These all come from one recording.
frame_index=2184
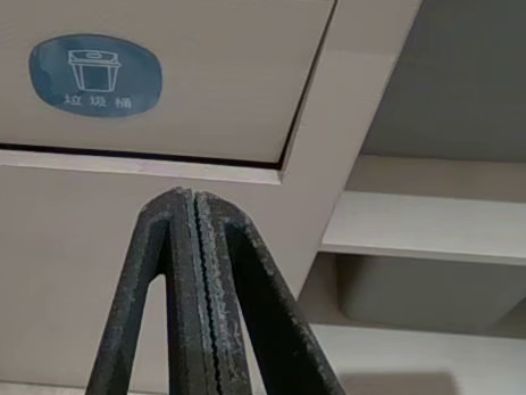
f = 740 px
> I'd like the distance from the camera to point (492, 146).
32.8 inches
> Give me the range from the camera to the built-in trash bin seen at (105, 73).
21.9 inches
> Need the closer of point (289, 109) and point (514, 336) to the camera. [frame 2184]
point (289, 109)
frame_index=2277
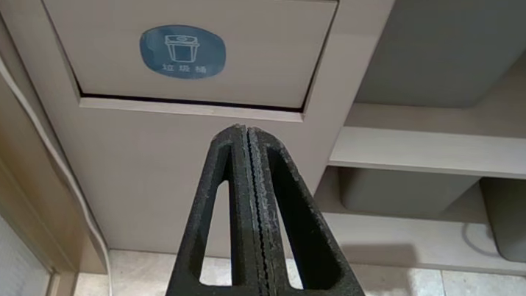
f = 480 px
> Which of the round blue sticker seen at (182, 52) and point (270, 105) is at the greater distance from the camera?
point (270, 105)
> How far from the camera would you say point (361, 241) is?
45.6 inches
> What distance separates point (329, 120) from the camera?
26.0 inches
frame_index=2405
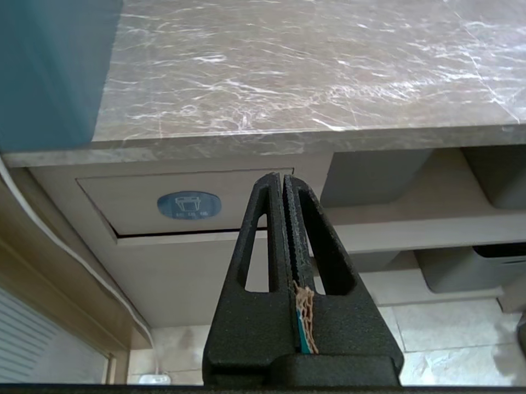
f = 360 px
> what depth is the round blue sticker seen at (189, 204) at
22.8 inches
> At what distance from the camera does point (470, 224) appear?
33.7 inches
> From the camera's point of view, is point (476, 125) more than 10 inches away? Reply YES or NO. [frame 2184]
YES
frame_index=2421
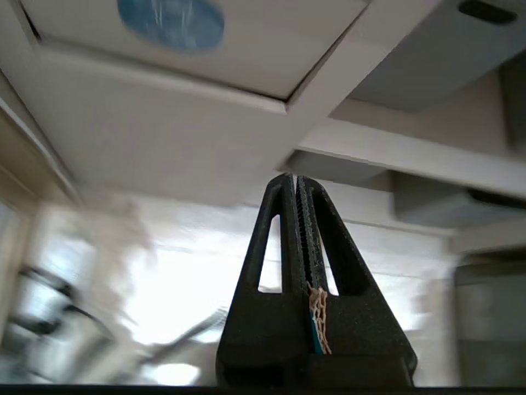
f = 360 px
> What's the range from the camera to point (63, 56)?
16.1 inches
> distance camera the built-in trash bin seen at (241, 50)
15.2 inches
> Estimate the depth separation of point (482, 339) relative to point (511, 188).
10.8 inches
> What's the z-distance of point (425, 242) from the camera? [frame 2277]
46.2 inches
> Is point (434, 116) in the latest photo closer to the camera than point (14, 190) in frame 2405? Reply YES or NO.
NO
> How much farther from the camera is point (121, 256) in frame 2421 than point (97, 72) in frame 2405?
19.6 inches
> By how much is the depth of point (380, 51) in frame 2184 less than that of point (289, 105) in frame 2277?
4.6 inches
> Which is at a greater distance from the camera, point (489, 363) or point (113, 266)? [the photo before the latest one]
point (489, 363)
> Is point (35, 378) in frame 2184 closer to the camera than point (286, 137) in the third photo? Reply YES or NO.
NO
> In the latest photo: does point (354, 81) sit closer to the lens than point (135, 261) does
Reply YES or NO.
YES
